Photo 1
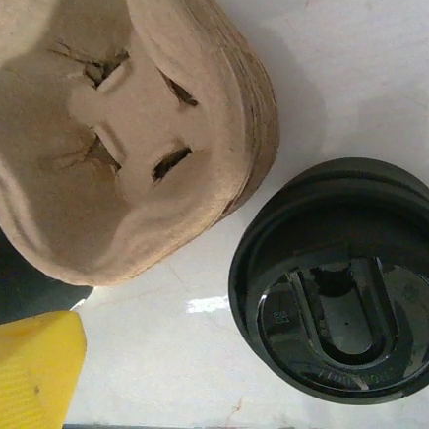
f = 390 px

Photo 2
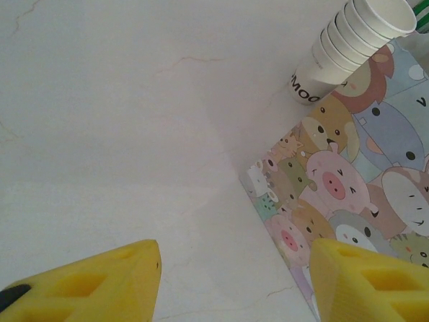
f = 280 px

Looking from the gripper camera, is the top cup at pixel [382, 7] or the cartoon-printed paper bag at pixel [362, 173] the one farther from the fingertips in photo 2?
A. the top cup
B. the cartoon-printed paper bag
A. the top cup
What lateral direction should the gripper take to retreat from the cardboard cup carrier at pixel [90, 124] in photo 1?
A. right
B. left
A. right
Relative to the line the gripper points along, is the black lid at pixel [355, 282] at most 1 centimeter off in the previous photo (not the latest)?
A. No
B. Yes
A. No
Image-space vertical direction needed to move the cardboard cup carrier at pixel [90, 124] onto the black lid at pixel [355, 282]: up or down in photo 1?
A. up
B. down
B. down
